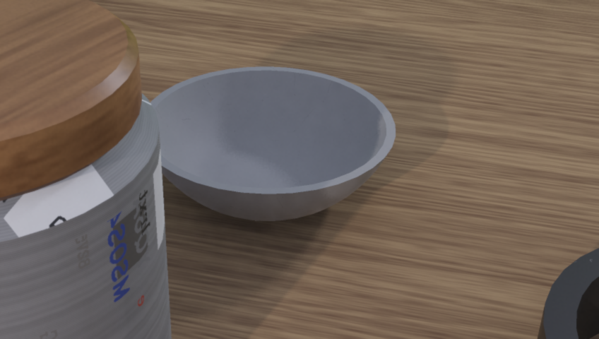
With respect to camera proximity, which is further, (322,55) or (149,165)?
(322,55)

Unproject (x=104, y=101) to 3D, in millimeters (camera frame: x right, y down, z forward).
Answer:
(-36, -13, 172)

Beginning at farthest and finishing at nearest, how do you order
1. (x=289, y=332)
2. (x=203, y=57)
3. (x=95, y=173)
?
(x=203, y=57)
(x=289, y=332)
(x=95, y=173)

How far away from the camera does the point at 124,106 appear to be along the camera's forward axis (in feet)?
0.592

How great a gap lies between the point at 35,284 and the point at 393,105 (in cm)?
22.2

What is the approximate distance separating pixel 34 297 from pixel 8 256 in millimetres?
11

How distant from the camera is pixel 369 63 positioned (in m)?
0.403

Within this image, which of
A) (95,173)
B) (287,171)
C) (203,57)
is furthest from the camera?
(203,57)

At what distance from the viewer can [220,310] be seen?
26.5 centimetres

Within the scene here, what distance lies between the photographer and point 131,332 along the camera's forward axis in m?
0.198

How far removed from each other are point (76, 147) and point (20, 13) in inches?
1.81

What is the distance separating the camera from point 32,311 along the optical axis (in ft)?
0.575

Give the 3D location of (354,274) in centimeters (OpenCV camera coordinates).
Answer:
(1.6, 3.1, 28.0)

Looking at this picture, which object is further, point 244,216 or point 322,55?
point 322,55

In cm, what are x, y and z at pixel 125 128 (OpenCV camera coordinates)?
(-3.4, -0.8, 18.2)

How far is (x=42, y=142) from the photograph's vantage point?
0.536 feet

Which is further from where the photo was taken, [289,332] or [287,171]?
[287,171]

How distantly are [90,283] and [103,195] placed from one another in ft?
0.059

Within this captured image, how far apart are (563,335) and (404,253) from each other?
74 millimetres

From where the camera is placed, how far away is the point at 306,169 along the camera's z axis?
1.056 feet

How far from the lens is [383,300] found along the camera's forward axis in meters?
0.271

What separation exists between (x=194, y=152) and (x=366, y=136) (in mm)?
59

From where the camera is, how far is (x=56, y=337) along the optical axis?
7.13 inches
